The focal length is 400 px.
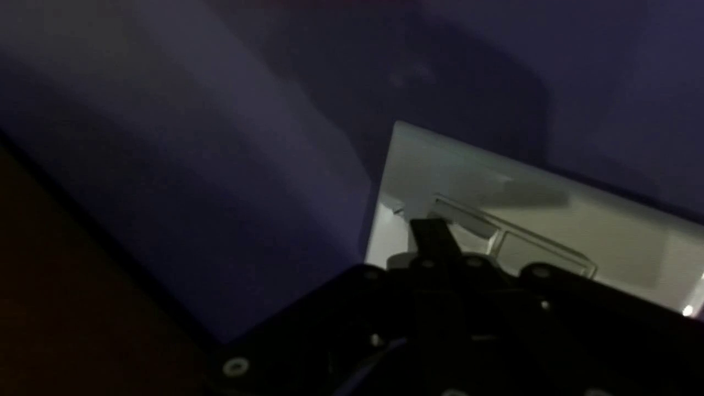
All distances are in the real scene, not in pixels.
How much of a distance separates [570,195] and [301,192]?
0.141 m

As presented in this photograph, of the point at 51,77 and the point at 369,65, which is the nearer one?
the point at 369,65

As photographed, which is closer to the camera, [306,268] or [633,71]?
[633,71]

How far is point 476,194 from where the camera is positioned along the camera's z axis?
16.2 centimetres

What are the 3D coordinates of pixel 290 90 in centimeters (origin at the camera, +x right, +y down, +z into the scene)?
(-3.5, -6.0, 22.0)

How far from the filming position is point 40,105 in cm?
48.9

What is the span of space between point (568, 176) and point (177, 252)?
316mm

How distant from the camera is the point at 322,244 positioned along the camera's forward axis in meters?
0.233

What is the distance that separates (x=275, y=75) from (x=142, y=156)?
190mm

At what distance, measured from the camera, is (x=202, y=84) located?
271mm

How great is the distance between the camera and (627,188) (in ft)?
0.438

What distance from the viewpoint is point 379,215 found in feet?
0.643

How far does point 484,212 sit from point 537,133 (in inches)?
1.39

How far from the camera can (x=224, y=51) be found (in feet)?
0.816

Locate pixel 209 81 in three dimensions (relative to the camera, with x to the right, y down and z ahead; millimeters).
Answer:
(-96, -78, 265)

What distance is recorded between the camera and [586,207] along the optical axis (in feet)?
0.453

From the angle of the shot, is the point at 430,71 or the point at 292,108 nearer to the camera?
the point at 430,71

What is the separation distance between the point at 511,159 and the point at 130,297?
1.140 ft

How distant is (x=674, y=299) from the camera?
5.01 inches

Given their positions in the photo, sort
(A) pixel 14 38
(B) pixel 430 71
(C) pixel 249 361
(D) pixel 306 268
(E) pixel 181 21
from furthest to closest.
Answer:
(A) pixel 14 38, (E) pixel 181 21, (D) pixel 306 268, (B) pixel 430 71, (C) pixel 249 361

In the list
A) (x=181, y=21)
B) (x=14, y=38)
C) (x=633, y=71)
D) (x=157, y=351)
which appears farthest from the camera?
(x=14, y=38)

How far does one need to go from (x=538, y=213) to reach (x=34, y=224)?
0.499m

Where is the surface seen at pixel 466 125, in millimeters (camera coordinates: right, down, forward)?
(45, -30, 163)
